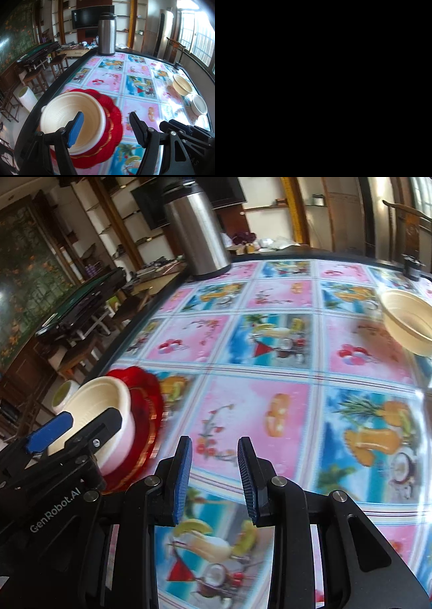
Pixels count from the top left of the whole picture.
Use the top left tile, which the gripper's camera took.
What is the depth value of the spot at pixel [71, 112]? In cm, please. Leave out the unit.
19.8
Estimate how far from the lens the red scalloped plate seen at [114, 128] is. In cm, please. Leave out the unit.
17.0
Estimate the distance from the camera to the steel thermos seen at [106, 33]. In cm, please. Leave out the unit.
43.0
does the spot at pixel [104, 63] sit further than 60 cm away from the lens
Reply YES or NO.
NO.
